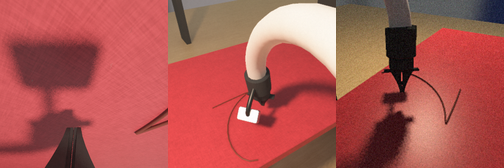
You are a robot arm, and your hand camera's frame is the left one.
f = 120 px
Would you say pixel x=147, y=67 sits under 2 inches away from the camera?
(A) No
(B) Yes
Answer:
A
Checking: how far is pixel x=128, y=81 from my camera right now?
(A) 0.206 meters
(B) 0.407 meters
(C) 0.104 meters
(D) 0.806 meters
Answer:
C
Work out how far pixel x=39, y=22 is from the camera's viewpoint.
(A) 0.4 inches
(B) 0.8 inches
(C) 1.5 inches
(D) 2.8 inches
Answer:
D
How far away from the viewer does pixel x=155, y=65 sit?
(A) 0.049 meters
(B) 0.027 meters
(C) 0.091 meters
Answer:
C
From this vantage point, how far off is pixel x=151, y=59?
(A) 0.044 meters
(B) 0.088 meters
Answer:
B
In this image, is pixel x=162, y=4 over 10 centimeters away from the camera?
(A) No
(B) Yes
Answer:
A
